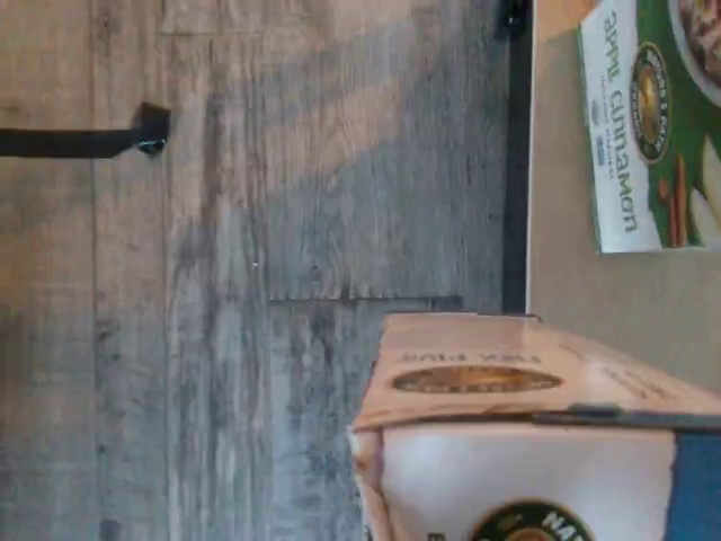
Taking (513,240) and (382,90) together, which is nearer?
(513,240)

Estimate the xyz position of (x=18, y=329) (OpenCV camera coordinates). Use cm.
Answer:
(-23.6, 3.1, 45.9)

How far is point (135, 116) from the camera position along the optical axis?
457 mm

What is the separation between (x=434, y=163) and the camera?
0.46 m

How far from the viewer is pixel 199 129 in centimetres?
45.6

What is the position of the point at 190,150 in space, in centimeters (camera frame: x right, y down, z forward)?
(-12.0, -8.9, 45.7)

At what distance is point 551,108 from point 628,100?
67 millimetres

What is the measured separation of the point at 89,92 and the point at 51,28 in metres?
0.05

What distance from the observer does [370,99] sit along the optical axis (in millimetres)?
454

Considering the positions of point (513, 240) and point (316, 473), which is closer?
point (513, 240)

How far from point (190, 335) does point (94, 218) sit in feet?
0.33

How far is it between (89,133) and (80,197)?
43 mm

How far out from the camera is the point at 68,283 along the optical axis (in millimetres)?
459

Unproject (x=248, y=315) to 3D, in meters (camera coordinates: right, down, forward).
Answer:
(-0.082, 0.022, 0.456)

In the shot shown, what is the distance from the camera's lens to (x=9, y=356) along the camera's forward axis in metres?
0.46

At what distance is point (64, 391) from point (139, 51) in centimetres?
23.3

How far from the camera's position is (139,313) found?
1.504ft

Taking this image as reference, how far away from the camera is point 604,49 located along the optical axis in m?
0.33

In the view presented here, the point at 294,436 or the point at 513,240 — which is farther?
the point at 294,436

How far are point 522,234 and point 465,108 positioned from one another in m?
0.11

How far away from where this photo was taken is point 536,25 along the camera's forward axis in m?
0.37
